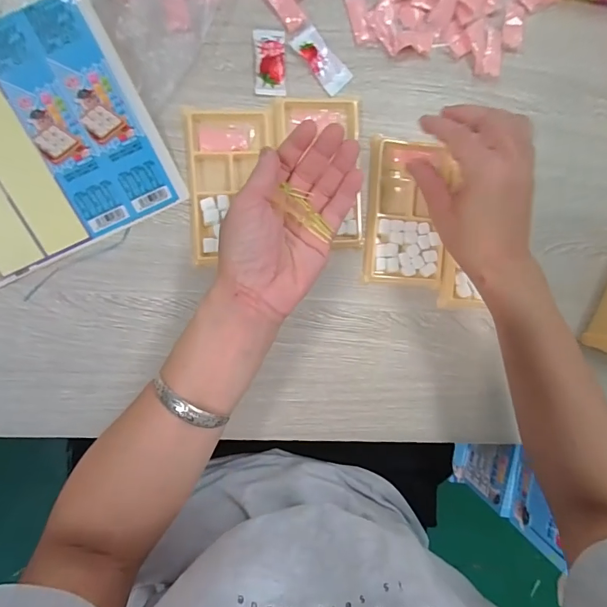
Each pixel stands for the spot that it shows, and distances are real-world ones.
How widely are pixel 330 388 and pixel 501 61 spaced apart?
1.160 ft

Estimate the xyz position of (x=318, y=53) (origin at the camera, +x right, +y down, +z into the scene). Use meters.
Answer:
(0.014, -0.225, 0.383)

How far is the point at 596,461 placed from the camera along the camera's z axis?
31.3cm

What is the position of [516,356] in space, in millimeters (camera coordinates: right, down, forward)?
(168, 41, 333)

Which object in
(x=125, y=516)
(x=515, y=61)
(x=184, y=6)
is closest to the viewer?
(x=125, y=516)

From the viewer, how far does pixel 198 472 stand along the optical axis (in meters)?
0.31

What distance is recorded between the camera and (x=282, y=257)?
0.960 ft

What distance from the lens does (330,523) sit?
0.963 feet

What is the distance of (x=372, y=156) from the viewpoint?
395mm

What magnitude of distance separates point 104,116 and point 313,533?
36.3 cm

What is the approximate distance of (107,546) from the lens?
0.913ft

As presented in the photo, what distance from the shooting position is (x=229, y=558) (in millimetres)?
264

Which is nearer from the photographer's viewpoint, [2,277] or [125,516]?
[125,516]

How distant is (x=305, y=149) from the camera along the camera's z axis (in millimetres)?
312

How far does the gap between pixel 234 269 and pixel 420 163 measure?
18.7 centimetres

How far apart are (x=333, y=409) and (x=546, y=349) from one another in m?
0.19

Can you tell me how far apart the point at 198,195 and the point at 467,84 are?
277 millimetres

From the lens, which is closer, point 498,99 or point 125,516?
point 125,516

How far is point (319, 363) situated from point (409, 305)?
0.339 ft

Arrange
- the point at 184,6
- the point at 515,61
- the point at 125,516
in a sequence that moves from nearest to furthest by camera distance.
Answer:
the point at 125,516, the point at 184,6, the point at 515,61

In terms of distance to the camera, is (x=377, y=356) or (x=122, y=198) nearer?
(x=122, y=198)

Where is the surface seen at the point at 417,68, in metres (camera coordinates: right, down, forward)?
(0.106, -0.220, 0.396)

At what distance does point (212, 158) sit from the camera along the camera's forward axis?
37.4 centimetres
